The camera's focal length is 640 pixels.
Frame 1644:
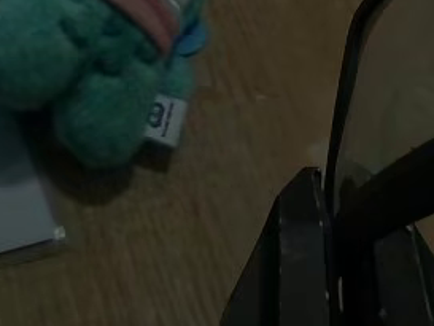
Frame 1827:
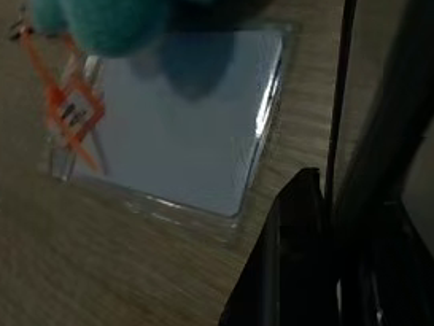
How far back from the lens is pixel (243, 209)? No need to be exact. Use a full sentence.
The camera is separated from pixel (243, 209) by 17 cm.

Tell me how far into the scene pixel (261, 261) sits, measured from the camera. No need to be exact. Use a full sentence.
The range from the camera to pixel (261, 261) is 8 cm.

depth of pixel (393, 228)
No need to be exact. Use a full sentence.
The image puts pixel (393, 228) at a depth of 8 cm.

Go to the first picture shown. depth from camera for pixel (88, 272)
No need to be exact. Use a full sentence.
The distance between the lens and pixel (88, 272) is 20 cm.

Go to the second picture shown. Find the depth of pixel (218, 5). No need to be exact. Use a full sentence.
The image puts pixel (218, 5) at a depth of 20 cm.

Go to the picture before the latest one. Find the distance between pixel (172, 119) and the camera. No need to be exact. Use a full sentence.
Pixel (172, 119) appears at a camera distance of 22 cm.

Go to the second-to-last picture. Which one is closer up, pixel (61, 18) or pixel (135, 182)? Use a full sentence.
Weighing pixel (61, 18) against pixel (135, 182) for camera distance, the nearer is pixel (61, 18).

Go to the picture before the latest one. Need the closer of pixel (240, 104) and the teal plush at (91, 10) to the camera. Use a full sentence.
Between pixel (240, 104) and the teal plush at (91, 10), the one closer to the camera is the teal plush at (91, 10).

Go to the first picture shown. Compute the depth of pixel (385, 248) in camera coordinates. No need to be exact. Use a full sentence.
The camera is separated from pixel (385, 248) by 8 cm.

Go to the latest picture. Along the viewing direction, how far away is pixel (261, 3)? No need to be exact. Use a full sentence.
The distance between the lens and pixel (261, 3) is 19 cm.

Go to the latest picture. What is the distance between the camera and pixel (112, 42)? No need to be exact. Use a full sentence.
The range from the camera to pixel (112, 42) is 19 cm.

